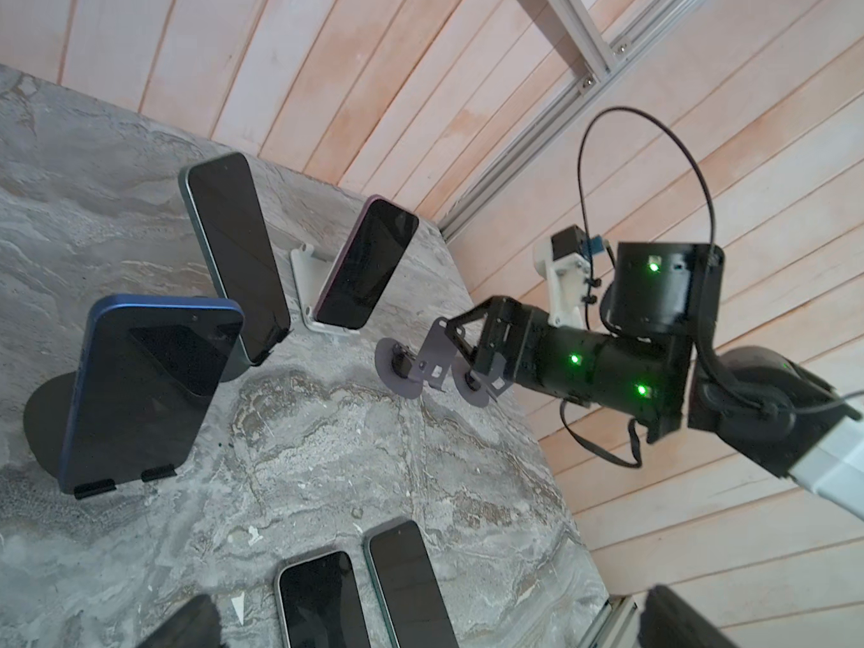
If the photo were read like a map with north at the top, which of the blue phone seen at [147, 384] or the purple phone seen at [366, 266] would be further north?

the purple phone

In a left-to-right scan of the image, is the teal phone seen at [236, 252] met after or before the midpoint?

before

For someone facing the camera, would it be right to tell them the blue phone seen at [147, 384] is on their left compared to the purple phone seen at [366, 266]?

no

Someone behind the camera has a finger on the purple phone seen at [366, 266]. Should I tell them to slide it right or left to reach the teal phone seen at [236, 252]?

left

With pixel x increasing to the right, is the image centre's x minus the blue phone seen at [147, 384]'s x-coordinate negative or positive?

positive

